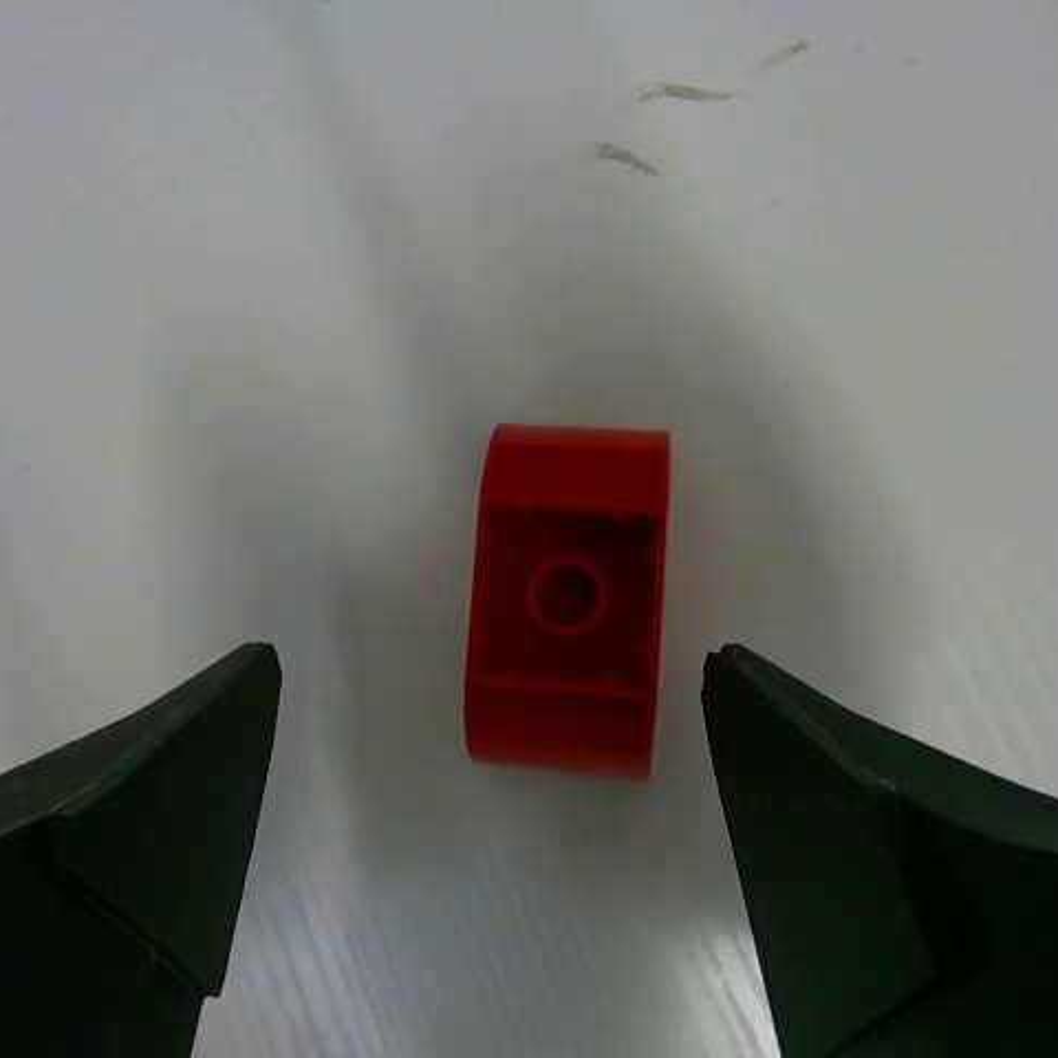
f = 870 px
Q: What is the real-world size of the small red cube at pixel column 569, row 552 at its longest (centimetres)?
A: 5.9cm
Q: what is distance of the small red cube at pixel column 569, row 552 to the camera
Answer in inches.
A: 5.9in
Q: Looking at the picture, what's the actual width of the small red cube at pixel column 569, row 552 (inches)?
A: 1.2in
